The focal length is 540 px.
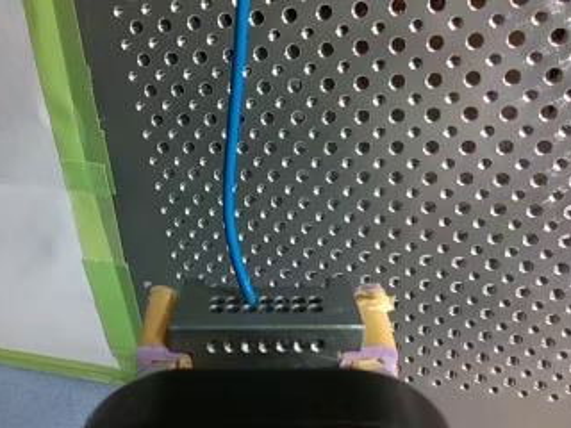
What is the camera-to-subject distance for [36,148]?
1.319ft

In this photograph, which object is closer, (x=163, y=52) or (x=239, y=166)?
(x=163, y=52)

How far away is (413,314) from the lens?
1.273ft

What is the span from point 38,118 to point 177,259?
0.146 meters

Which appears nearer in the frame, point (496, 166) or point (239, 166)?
point (496, 166)

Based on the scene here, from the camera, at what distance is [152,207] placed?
0.403 metres

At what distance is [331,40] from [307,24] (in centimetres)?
1.6

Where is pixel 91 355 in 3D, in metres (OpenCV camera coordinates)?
(-0.185, 0.136, 0.505)

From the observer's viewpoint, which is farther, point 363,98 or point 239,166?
point 239,166

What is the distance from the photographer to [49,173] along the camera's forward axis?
1.348ft

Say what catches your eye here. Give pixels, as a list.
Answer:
- dark perforated connector [264, 336]
- blue cable [234, 152]

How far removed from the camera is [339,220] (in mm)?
366

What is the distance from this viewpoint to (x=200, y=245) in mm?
408

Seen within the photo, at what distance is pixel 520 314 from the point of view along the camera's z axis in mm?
369

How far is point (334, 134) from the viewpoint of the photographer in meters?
0.338

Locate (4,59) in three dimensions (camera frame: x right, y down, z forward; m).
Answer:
(-0.197, -0.108, 0.373)

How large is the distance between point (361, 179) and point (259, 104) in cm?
8.1

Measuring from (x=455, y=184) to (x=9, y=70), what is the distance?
31.3 cm
